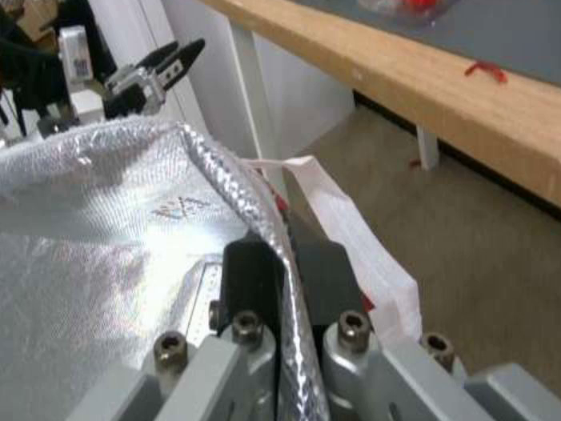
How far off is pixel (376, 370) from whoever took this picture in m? About 0.087 meters.
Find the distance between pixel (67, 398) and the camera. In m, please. About 0.170 meters.
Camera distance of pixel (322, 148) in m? About 1.605 meters.
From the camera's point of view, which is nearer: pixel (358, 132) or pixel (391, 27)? Pixel (391, 27).
